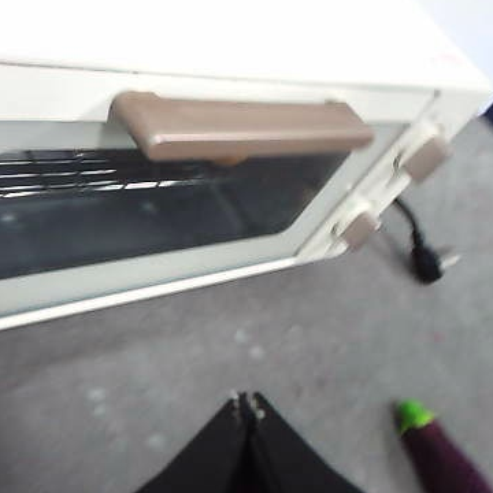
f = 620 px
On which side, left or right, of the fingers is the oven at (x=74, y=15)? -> Left, no doubt.
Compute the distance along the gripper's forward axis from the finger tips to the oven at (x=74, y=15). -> It's 14.1 centimetres.
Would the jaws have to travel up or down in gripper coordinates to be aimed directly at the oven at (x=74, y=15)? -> You'd move up.
